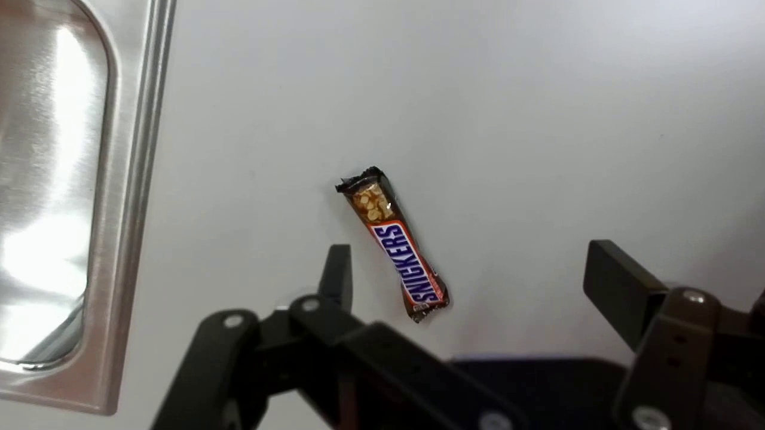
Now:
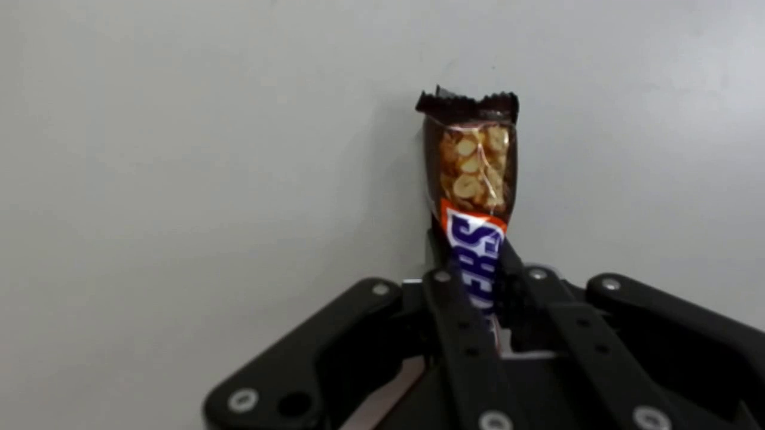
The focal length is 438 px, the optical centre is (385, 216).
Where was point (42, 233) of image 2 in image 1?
[198, 300]
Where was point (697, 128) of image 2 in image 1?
[473, 146]
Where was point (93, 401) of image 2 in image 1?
hidden
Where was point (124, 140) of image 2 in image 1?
[215, 251]
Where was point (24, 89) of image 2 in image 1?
[171, 246]
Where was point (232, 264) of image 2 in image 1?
[280, 287]
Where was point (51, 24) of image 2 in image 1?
[172, 218]
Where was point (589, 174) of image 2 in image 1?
[428, 188]
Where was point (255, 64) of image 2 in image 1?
[254, 201]
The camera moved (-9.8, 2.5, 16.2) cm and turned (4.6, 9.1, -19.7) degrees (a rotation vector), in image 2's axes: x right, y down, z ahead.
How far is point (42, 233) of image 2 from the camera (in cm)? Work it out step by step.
Same point in image 1: (198, 300)
Lens distortion: small
With the camera's turn undone = (198, 300) rotated by (-4.6, -9.1, 19.7) degrees = (81, 257)
Shift in x = 81 - 42 = 39 px
Pixels from centre = 81 - 385 = -304 px
Depth = (focal length · move right - pixels from centre · move ahead) / shift = (438 · (-9.8) - (-304) · 16.2) / 39 = (-4292.4 - (-4924.8)) / 39 = 632.4 / 39 = 16.2 cm
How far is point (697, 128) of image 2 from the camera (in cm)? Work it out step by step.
Same point in image 1: (473, 146)
Lens distortion: small
With the camera's turn undone = (473, 146) rotated by (-4.6, -9.1, 19.7) degrees = (415, 203)
Shift in x = 415 - 697 = -282 px
Pixels from centre = 415 - 385 = 30 px
Depth = (focal length · move right - pixels from centre · move ahead) / shift = (438 · (-9.8) - 30 · 16.2) / (-282) = (-4292.4 - 486) / (-282) = -4778.4 / (-282) = 16.9 cm
